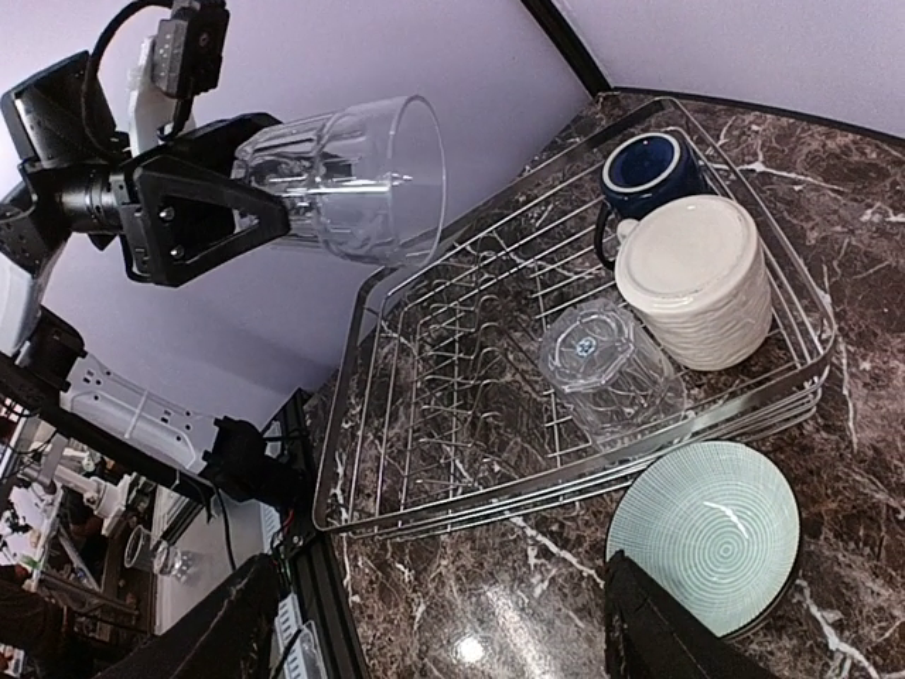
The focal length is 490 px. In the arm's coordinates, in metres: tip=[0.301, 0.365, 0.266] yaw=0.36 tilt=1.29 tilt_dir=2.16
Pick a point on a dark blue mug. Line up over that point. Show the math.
Dark blue mug: at (652, 170)
Going straight down, the gripper lands at: (697, 640)
Error right in the picture ≈ 0.098 m (as if seen from straight overhead; perspective puts the point's pixel left of the landing spot)
Error up in the picture ≈ 0.302 m
Picture right, in the arm's axes = (cos(yaw), sin(yaw)) = (cos(0.36), sin(0.36)) = (0.936, 0.352)
Picture up, in the arm's axes = (-sin(yaw), cos(yaw)) = (-0.352, 0.936)
Move = error right · picture right + error up · picture up = 0.098 · (0.936, 0.352) + 0.302 · (-0.352, 0.936) = (-0.015, 0.317) m
New position = tip + move = (0.301, 0.365) + (-0.015, 0.317) = (0.286, 0.682) m
Distance to move = √((-0.015)² + 0.317²) = 0.317 m
Lined up before the move (within 0.02 m)? 0.317 ≥ 0.02, so no
